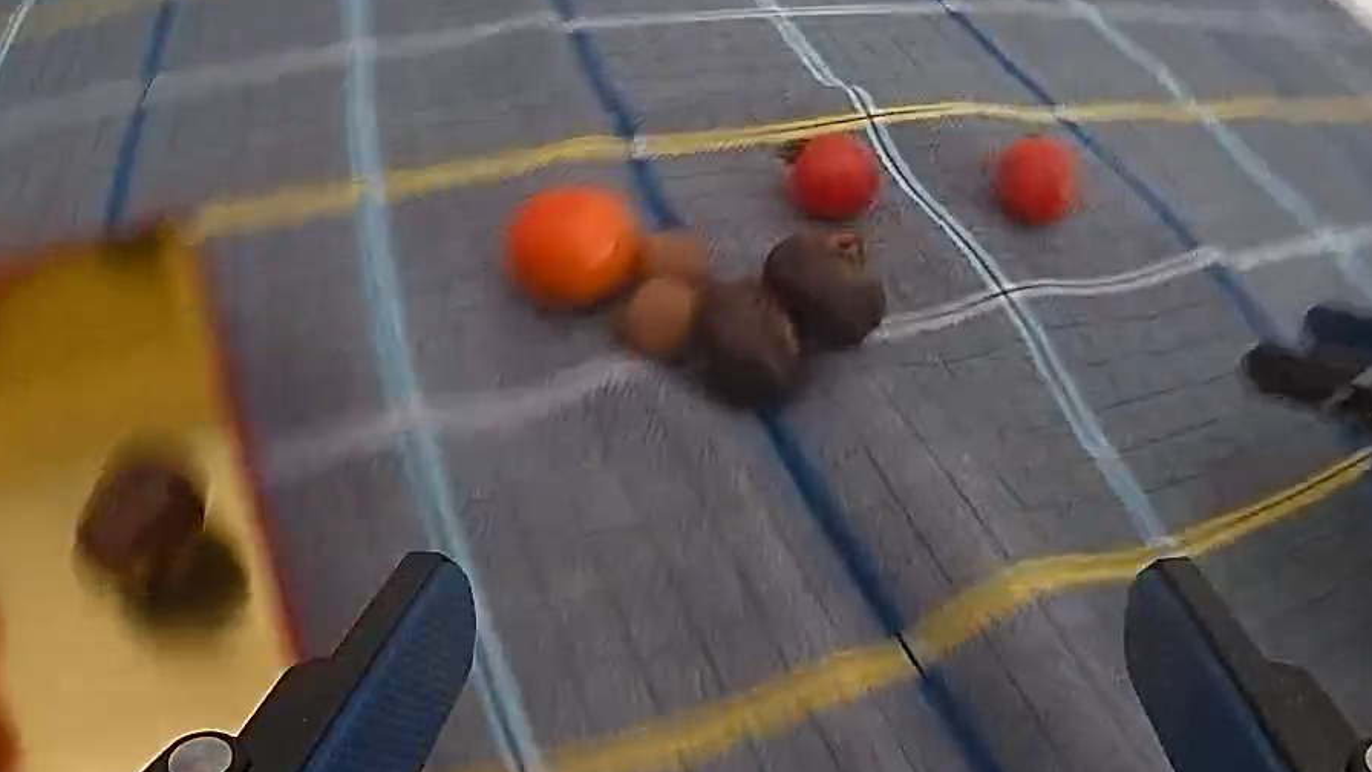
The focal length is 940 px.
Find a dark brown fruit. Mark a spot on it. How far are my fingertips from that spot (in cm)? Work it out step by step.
Where the fingertips would meet: at (795, 553), depth ≈ 13.1 cm
Dark brown fruit: at (823, 282), depth ≈ 28.2 cm
Ahead = object depth − fingertip depth = 28.2 − 13.1 = 15.1 cm
Right of the fingertips ≈ 0.8 cm
Down from the fingertips ≈ -4.2 cm
Distance = √(ahead² + right² + down²) = √(15.1² + 0.8² + (-4.2)²) = 15.7 cm
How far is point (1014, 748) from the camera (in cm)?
21.3
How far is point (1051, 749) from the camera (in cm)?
21.4
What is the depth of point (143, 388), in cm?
23.9
